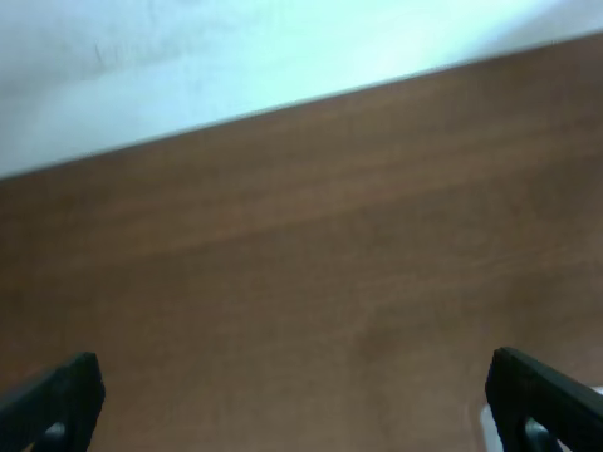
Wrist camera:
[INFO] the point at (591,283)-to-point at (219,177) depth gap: 95 mm.
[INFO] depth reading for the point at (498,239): 420 mm.
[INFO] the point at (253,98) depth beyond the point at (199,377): 69 mm.
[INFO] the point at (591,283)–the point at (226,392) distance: 370 mm.
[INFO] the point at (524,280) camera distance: 402 mm.
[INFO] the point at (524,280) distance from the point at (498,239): 48 mm.
